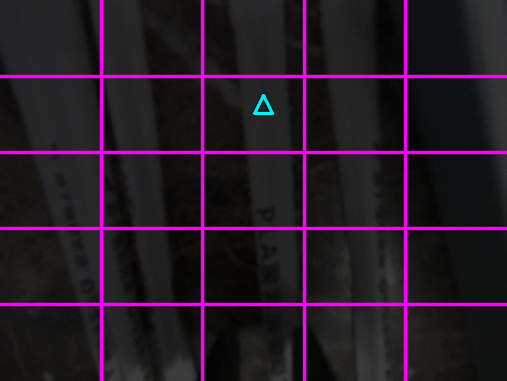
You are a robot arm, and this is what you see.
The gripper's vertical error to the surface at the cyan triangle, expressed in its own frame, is 2.4 inches up.
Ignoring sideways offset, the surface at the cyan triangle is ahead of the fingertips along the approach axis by 0.8 inches.
